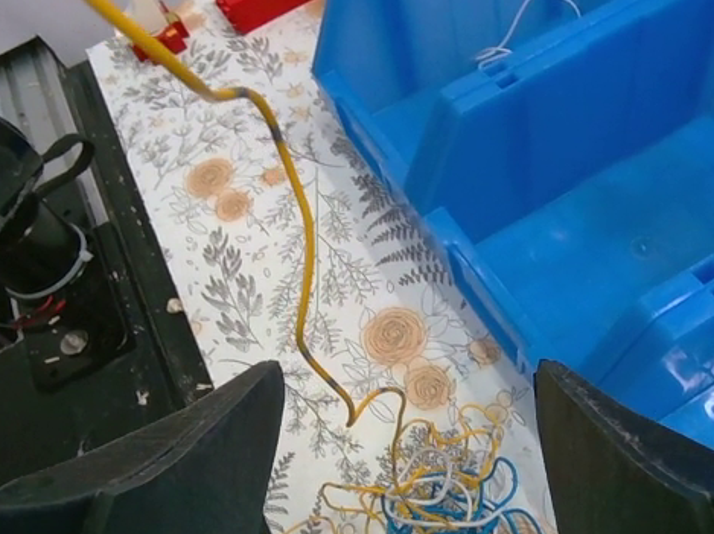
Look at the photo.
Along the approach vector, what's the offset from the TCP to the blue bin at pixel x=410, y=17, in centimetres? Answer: 34 centimetres in the pointing direction.
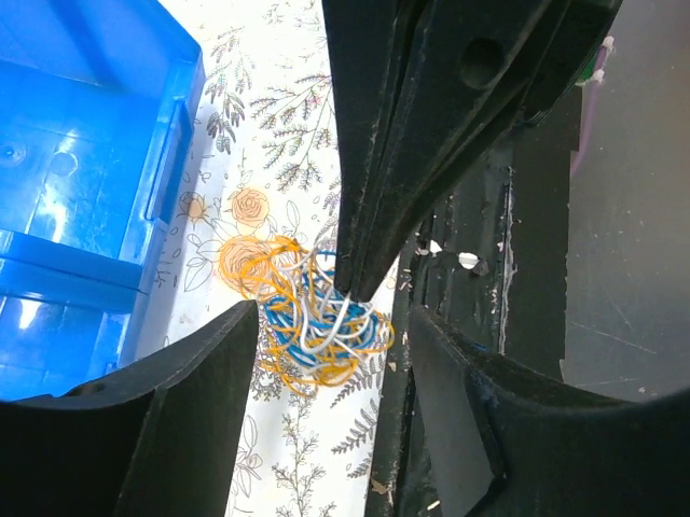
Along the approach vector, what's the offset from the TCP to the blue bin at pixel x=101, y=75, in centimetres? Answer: 19 centimetres in the pointing direction.
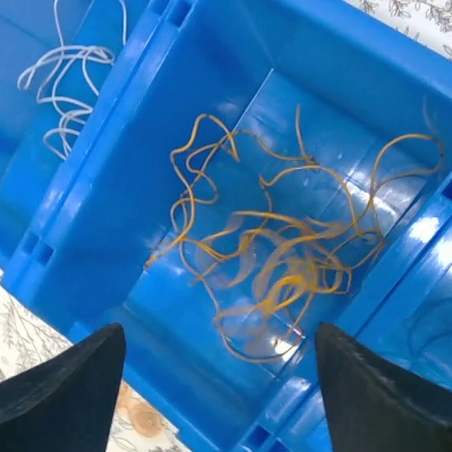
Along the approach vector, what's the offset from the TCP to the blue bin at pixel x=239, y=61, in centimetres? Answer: 18 centimetres in the pointing direction.
